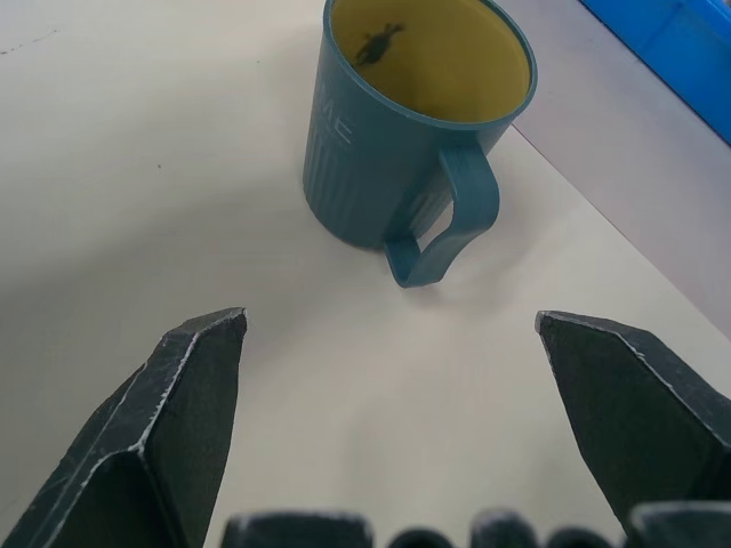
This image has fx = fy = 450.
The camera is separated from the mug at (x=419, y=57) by 19cm.
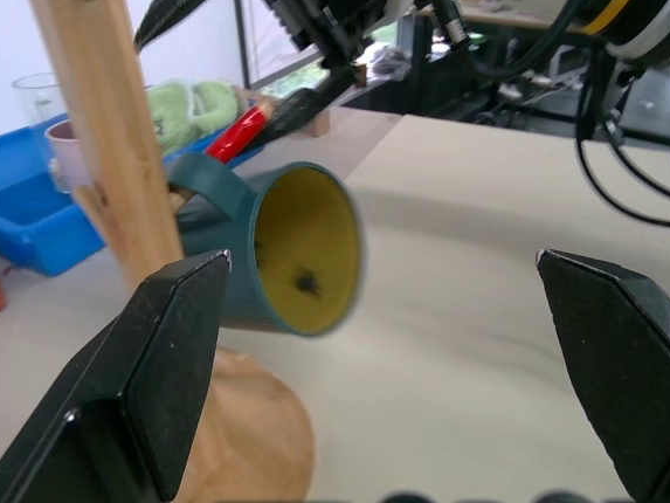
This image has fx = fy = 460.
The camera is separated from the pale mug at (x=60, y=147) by 49cm.
